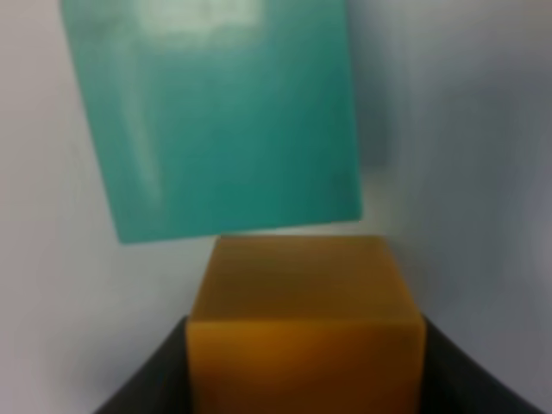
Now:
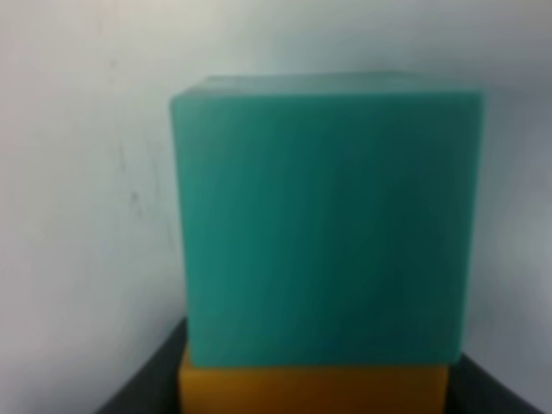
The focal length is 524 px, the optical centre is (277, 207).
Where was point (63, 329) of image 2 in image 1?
[48, 265]
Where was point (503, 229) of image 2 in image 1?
[456, 149]
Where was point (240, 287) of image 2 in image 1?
[157, 186]
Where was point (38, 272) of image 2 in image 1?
[21, 214]
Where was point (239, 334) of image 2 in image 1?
[164, 231]
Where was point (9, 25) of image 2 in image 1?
out of view
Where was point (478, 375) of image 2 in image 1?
on the gripper
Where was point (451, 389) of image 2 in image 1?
on the gripper
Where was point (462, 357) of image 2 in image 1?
on the gripper
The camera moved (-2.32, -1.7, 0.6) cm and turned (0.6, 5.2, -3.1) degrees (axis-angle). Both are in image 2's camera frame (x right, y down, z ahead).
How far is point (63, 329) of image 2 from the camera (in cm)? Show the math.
Match in image 1: (48, 265)
Lens distortion: small
Corrected for the turn = (48, 265) rotated by (-0.6, -5.2, 3.1) degrees = (-15, 259)
Disparity in x = -15 - 63 = -78 px
Pixels from centre = -15 - 277 = -292 px
Depth = (focal length * move right - pixels from centre * move ahead) / disparity = (524 * (-2.32) - (-292) * 0.6) / (-78) = (-1215.68 - (-175.2)) / (-78) = -1040.48 / (-78) = 13.3 cm
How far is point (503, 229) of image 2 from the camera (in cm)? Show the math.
Match in image 1: (456, 149)
Lens distortion: small
Corrected for the turn = (456, 149) rotated by (-0.6, -5.2, 3.1) degrees = (407, 164)
Disparity in x = 407 - 503 = -96 px
Pixels from centre = 407 - 277 = 130 px
Depth = (focal length * move right - pixels from centre * move ahead) / disparity = (524 * (-2.32) - 130 * 0.6) / (-96) = (-1215.68 - 78) / (-96) = -1293.68 / (-96) = 13.5 cm
